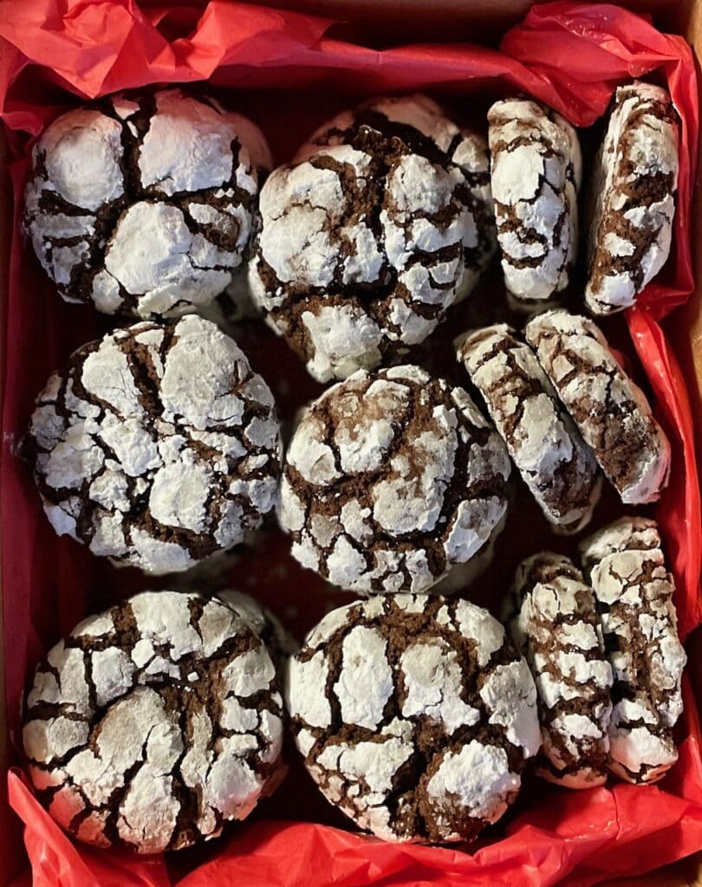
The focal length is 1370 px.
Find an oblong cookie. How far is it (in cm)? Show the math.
Pixel: (637, 644)
Edges: (625, 517), (652, 781)
Apparent size = sqrt((652 - 625)**2 + (781 - 517)**2) = 265 px
True size ~ 6.7 cm
Distance = focal length * true size / apparent size = 1370 * 6.7 / 265 = 34.6 cm
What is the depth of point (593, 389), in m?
0.331
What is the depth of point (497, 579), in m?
0.382
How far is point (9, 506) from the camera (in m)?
0.351
